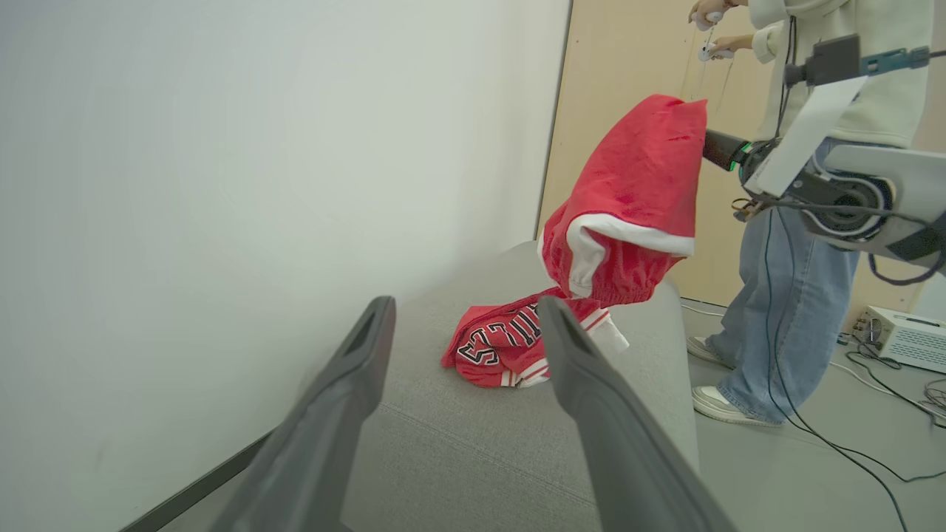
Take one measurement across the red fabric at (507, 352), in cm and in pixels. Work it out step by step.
Physical span ≈ 10.9 cm
Endpoints: (497, 306), (515, 383)
Span in pixels = sqrt((515 - 497)^2 + (383 - 306)^2) = 79 px
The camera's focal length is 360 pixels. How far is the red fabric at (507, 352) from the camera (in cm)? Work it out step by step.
Distance from the camera = focal length * physical span / span in pixels = 360 * 10.9 / 79 = 49.7 cm
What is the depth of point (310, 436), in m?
0.065
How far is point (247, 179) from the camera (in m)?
0.634
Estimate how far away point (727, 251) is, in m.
1.894
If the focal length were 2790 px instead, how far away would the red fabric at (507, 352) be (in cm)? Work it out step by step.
Distance from the camera = focal length * physical span / span in pixels = 2790 * 10.9 / 79 = 384.9 cm
